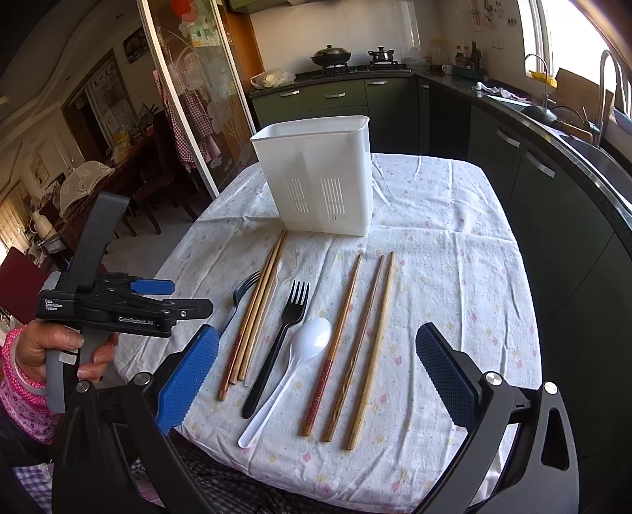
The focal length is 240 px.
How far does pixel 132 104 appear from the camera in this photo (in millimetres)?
1888

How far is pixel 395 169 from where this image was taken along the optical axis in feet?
1.493

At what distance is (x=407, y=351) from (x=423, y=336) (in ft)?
0.452

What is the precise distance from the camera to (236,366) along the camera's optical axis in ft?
0.792

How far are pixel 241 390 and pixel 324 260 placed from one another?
0.192 metres

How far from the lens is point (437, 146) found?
126.9 cm

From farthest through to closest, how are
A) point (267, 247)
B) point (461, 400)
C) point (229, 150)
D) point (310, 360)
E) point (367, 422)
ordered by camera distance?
point (229, 150)
point (267, 247)
point (310, 360)
point (367, 422)
point (461, 400)

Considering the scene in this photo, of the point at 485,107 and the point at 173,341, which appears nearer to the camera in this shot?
the point at 173,341

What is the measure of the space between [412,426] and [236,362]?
0.195 meters

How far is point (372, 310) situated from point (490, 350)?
14.4cm

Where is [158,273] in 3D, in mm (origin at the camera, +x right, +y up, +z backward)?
(-286, -23, -384)

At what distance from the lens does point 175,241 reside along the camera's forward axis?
174.1 cm

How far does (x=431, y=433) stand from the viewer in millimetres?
160

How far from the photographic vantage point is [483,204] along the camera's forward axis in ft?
1.118

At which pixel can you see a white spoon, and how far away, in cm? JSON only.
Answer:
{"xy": [300, 356], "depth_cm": 23.4}

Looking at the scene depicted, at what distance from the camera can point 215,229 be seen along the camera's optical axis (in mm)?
436

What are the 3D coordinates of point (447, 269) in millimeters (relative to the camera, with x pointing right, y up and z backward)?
(168, -10, -275)

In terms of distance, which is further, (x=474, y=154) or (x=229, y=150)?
(x=229, y=150)
